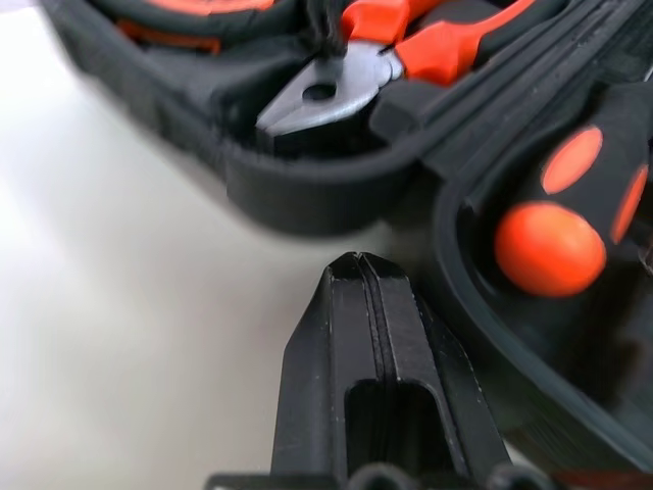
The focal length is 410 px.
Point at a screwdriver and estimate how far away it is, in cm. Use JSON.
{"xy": [567, 219], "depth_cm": 8.0}
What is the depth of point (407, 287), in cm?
7.4
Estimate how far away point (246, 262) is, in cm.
9.9
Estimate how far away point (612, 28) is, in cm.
10.8
